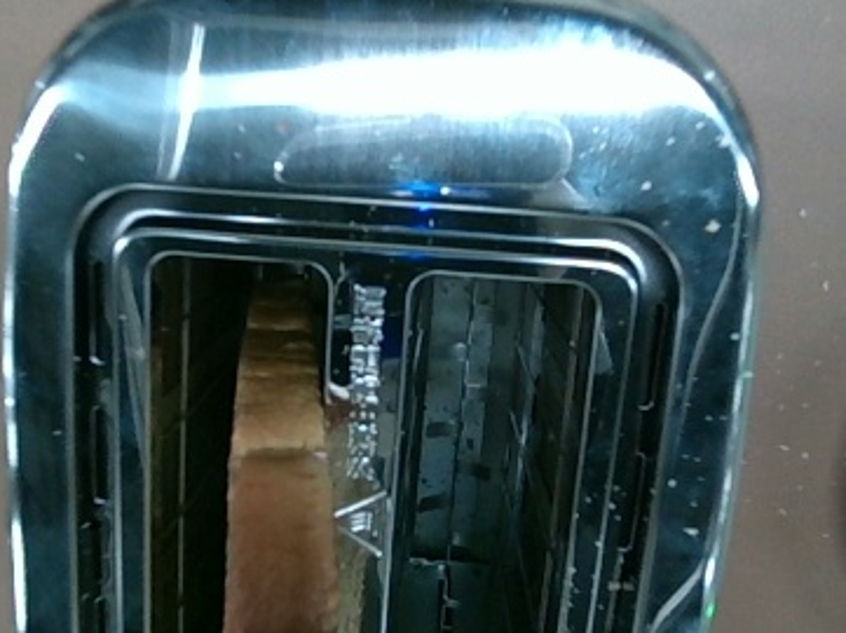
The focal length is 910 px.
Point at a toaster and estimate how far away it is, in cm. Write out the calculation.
Pixel: (497, 167)
Endpoints: (5, 370), (746, 370)
Size in the image = 746 - 5 = 741 px
True size ≈ 14.7 cm
Depth = focal length · true size / size in the image = 910 · 14.7 / 741 = 18.1 cm
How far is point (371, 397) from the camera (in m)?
0.181
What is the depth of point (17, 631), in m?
0.195
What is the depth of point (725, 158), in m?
0.166
